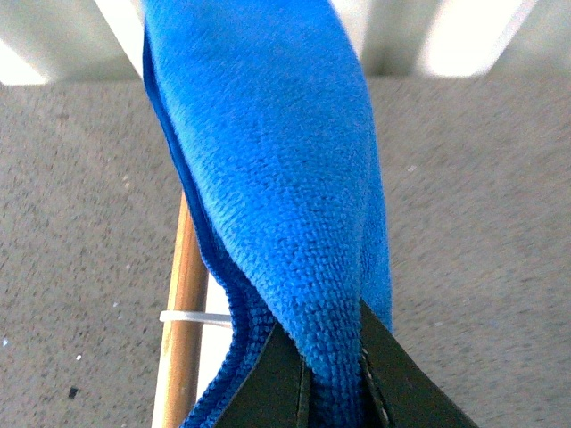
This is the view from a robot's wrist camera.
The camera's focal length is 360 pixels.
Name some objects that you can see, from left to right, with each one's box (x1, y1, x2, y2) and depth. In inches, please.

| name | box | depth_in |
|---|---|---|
| wooden stick | [152, 193, 208, 428] | 5.0 |
| white cable tie | [160, 310, 232, 328] | 5.2 |

